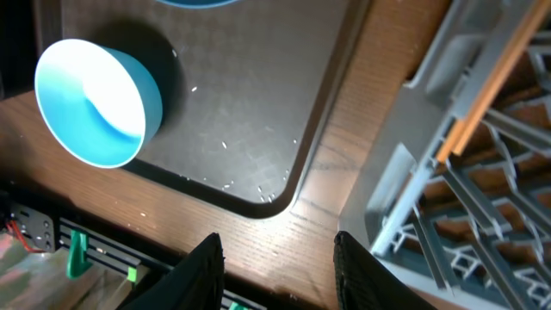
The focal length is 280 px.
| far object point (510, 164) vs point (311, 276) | point (311, 276) |
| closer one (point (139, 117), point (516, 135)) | point (516, 135) |
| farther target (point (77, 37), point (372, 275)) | point (77, 37) |
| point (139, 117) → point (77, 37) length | 0.101 metres |
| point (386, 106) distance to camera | 0.241 metres |
